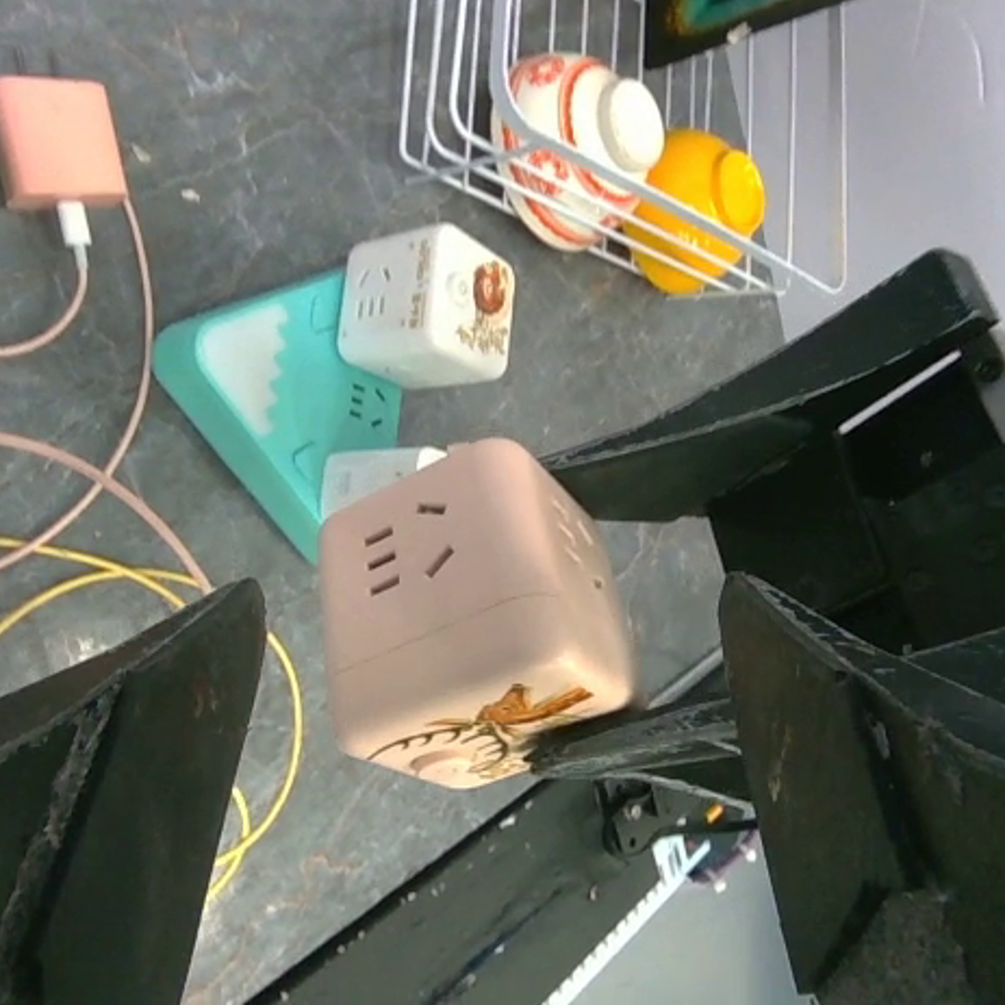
For the white cube located at x=430, y=294, the width is 3.0in.
The white charger located at x=352, y=474 lies at roughly 14.3in from the camera.
The depth of the white cube located at x=430, y=294 is 13.8in.
